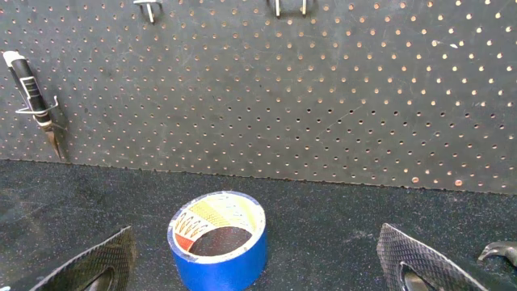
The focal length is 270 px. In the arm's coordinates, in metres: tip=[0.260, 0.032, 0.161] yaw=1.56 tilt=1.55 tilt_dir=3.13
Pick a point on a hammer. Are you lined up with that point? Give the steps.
Hammer: pixel (499, 252)
Spot straight below the gripper: below the image
Error right in the image ≈ 0.228 m
Error up in the image ≈ 0.104 m
Image right, in the arm's axes = (cos(yaw), sin(yaw)) = (cos(1.56), sin(1.56)) = (0.011, 1.000)
Image up, in the arm's axes = (-sin(yaw), cos(yaw)) = (-1.000, 0.011)
Move = error right * image right + error up * image up = 0.228 * (0.011, 1.000) + 0.104 * (-1.000, 0.011) = (-0.101, 0.229) m
New position = tip + move = (0.260, 0.032) + (-0.101, 0.229) = (0.159, 0.261) m
Length of the move = sqrt((-0.101)^2 + 0.229^2) = 0.250 m
Lined up (within 0.02 m)? 0.250 >= 0.02, so no
